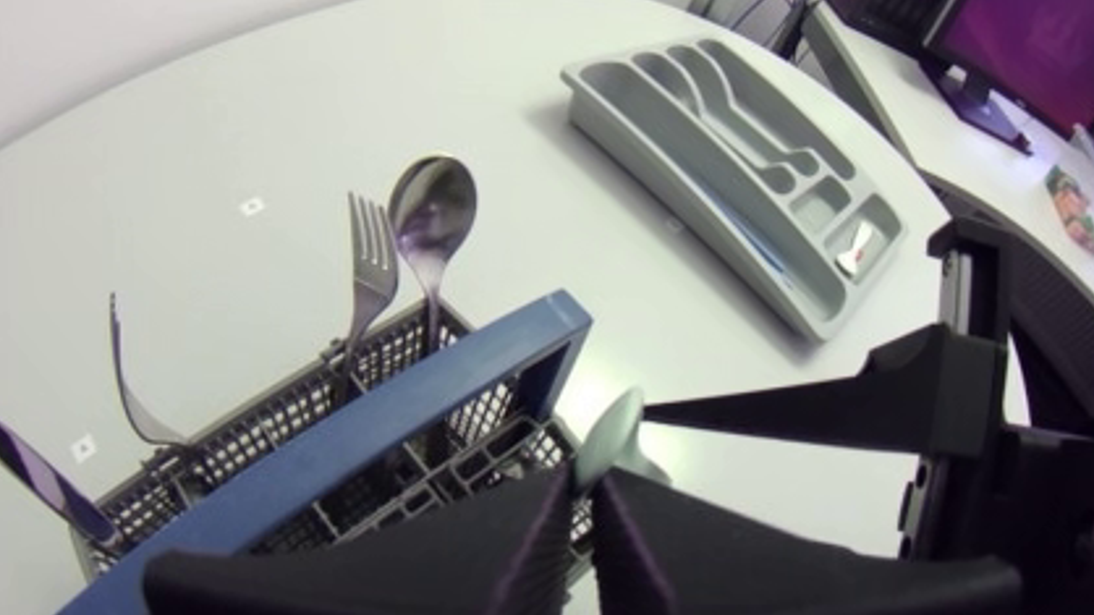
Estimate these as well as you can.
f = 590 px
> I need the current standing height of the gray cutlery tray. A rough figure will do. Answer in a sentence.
The gray cutlery tray stands 6 cm high.
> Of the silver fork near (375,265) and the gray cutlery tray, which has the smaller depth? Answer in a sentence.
Checking the silver fork near (375,265) against the gray cutlery tray, the one with less depth is the silver fork.
